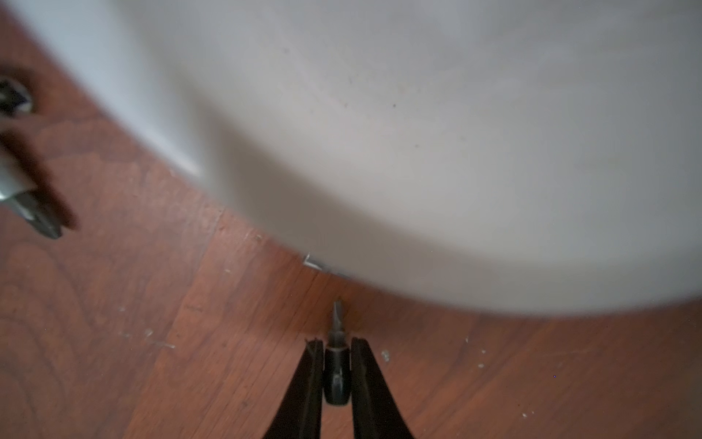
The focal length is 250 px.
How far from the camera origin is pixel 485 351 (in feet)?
0.37

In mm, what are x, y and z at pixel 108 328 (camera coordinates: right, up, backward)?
(-91, -41, -96)

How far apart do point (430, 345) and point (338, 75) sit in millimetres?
107

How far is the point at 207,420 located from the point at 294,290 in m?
0.08

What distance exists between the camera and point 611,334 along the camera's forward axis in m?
0.11

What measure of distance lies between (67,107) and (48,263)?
0.173 feet

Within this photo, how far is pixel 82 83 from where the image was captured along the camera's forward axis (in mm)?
71

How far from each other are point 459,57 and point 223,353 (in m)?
0.13

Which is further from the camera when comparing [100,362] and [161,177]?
[100,362]

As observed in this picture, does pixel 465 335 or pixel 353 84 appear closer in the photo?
pixel 353 84

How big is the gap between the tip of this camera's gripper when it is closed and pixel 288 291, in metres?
0.03

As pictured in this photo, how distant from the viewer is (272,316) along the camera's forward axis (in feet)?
0.32

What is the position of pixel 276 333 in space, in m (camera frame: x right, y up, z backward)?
(-0.027, -0.045, -0.101)

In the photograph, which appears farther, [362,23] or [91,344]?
[91,344]

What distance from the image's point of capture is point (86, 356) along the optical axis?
0.10 meters

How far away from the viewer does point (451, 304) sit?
104 mm

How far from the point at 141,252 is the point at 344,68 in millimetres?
90

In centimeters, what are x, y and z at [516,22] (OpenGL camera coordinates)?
(4.9, 5.0, -6.8)

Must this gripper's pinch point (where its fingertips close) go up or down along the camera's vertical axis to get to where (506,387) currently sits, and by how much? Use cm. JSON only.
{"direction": "down", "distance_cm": 2.7}

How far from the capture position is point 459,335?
0.11 metres

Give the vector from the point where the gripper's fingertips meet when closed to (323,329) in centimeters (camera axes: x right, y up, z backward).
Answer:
(-0.8, 0.7, -0.7)

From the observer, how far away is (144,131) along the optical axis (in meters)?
0.08

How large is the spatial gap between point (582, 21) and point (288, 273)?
0.377ft

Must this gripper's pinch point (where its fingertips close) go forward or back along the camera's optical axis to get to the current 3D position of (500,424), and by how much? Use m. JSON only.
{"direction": "forward", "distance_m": 0.033}

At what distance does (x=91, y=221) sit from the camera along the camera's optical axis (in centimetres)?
8.3
